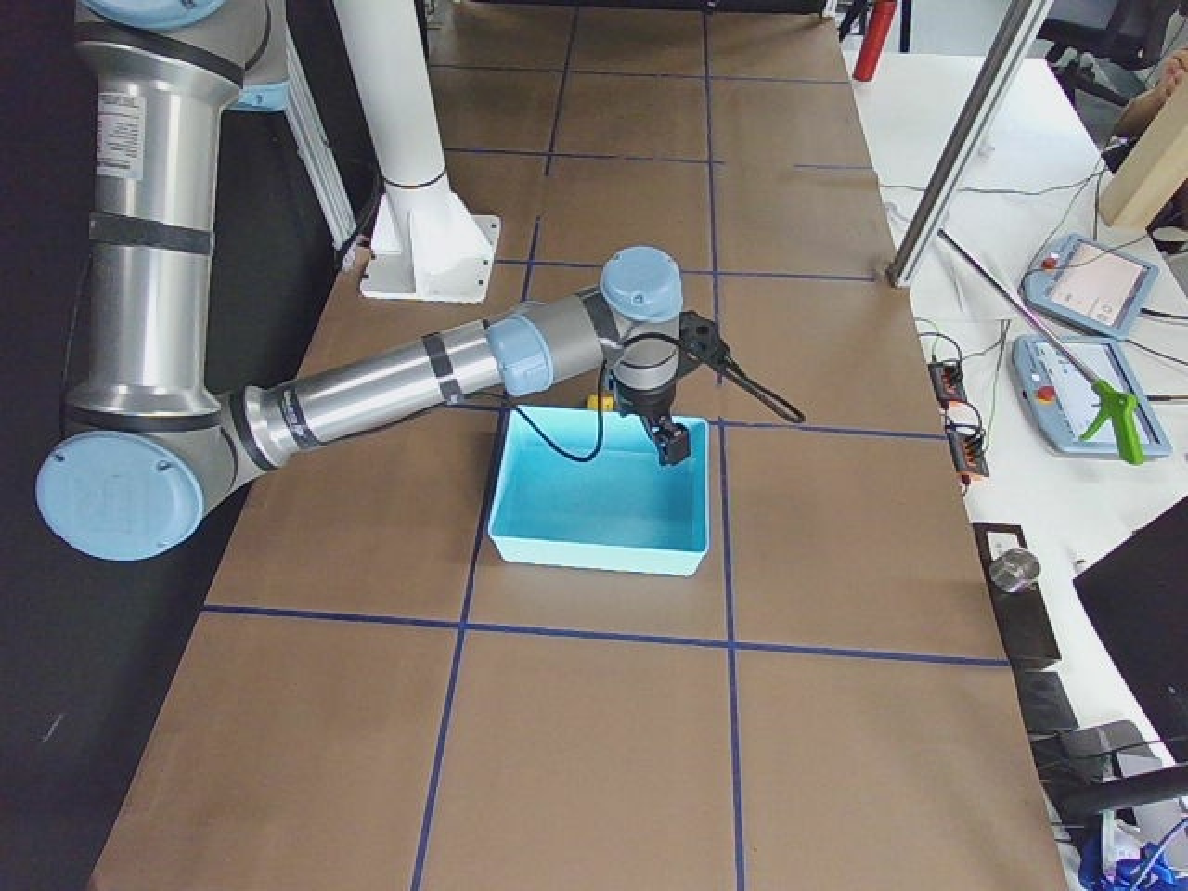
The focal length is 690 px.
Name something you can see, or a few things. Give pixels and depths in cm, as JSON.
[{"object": "metal cup", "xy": [1014, 570], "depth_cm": 108.3}, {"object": "aluminium frame post", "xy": [1014, 38], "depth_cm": 103.0}, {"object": "black monitor corner", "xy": [1135, 598], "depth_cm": 90.7}, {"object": "red cylinder", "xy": [877, 26], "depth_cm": 199.8}, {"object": "turquoise plastic bin", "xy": [620, 509], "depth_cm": 112.9}, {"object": "wooden board", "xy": [1140, 188], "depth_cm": 164.6}]
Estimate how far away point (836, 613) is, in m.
1.036
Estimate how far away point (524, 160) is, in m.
1.697
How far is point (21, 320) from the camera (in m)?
0.755
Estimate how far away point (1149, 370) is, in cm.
144.7
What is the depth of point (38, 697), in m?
0.850
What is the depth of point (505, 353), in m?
0.635
